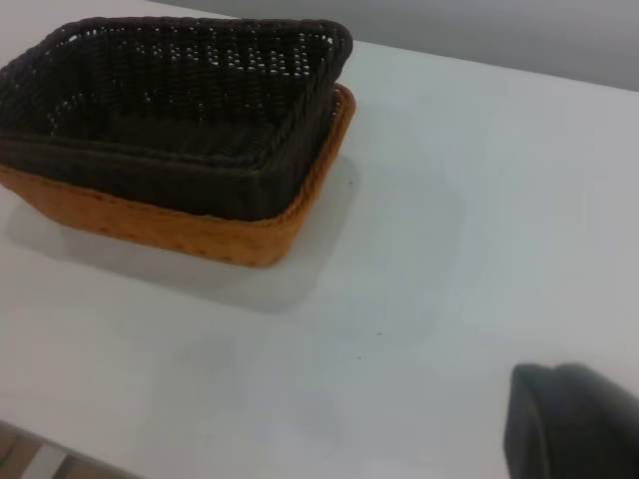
Is the camera closer to the black basket at pixel [171, 109] than to point [31, 156]?
A: Yes B: No
Answer: B
Is the camera closer to point [505, 96] than to point [283, 322]?
A: No B: Yes
Answer: A
Is the camera closer to point [133, 398] than to point [29, 266]?
A: Yes B: No
Answer: A
Is the camera closer to point [495, 76] than to the brown basket at pixel [150, 224]?
A: No B: Yes
Answer: A
How far from the camera would you say point [289, 237] is?
A: 21.5 centimetres B: 14.1 centimetres C: 49.4 centimetres D: 32.6 centimetres
Answer: C
Report the point-to-point distance between point [31, 156] and the black basket at pixel [171, 109].
A: 11.6 centimetres B: 21.8 centimetres
Answer: B
